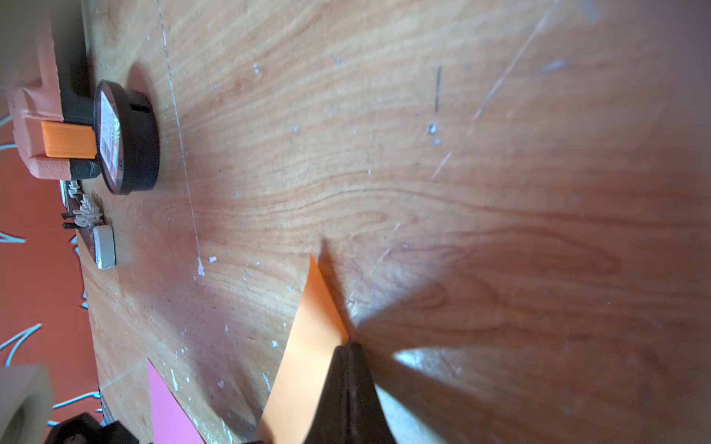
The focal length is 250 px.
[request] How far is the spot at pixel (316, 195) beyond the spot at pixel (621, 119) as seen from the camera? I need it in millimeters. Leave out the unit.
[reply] 52
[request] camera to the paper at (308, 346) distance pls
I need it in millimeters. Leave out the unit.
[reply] 114
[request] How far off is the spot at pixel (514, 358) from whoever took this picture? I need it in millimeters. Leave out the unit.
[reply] 67
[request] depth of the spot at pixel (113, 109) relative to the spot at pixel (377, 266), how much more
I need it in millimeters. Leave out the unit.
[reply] 95
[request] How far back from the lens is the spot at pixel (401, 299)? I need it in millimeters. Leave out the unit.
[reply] 85
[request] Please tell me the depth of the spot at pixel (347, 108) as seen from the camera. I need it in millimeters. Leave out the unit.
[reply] 90
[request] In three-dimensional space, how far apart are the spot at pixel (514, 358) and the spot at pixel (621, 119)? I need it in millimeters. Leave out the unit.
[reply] 58
